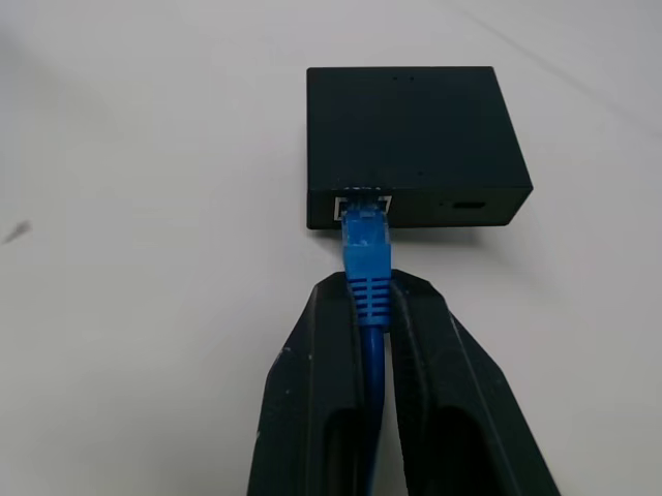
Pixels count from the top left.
how far away is the surface at 322,74 from the camera in this shot
[a] 19.4 cm
[b] 10.9 cm

b

Can you tell how far the surface at 457,87 is from the camera?
[a] 23.5 cm
[b] 10.9 cm
[c] 109.6 cm
[d] 50.8 cm

b

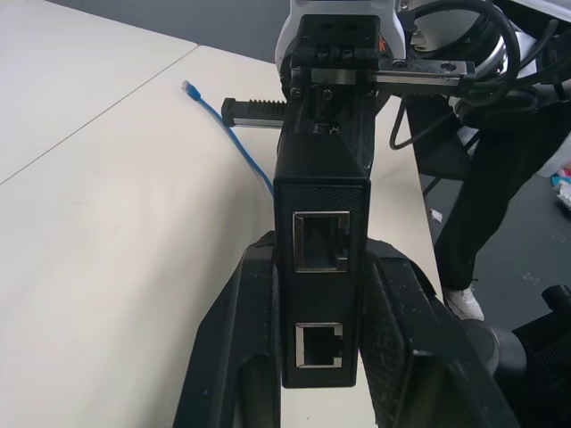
how far away is the surface at 355,251 from the camera in this shot
[a] 7.7 cm
[b] 16.8 cm

a

Can you tell how far the surface at 390,313 is from the camera?
[a] 6.4 cm
[b] 1.4 cm
[c] 3.0 cm

a

